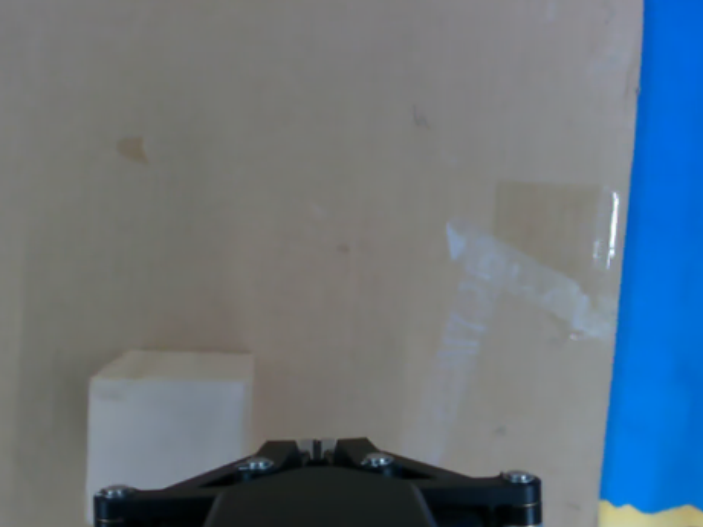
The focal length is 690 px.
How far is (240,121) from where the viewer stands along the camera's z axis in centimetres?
32.7

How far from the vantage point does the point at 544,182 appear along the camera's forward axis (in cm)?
34.1

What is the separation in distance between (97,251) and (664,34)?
29.3cm

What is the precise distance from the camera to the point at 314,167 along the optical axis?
33.1cm

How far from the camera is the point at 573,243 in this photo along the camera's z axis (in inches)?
13.51

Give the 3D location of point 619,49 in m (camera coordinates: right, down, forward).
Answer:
(0.129, -0.103, 0.342)

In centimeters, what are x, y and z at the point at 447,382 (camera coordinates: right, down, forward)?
(4.7, 5.9, 34.1)

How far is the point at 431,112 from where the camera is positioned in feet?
1.10

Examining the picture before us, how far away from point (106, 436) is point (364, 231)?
0.15 meters

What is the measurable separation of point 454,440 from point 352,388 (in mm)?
57

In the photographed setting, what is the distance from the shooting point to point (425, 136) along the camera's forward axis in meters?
0.34

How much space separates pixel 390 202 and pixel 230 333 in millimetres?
100

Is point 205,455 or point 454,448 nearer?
point 205,455

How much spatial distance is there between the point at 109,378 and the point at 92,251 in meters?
0.08

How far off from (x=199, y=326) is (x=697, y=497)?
0.871 ft

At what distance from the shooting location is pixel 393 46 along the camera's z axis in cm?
33.2

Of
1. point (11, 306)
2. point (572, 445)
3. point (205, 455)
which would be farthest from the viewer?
point (572, 445)

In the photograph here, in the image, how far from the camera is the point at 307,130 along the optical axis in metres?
0.33

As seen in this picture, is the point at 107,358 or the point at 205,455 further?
the point at 107,358

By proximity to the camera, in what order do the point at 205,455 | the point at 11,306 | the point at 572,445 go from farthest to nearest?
the point at 572,445, the point at 11,306, the point at 205,455

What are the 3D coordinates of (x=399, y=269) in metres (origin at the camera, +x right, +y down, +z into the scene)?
(0.023, 0.003, 0.336)

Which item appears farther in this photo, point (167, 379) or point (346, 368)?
point (346, 368)

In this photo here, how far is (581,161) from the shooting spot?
342 mm
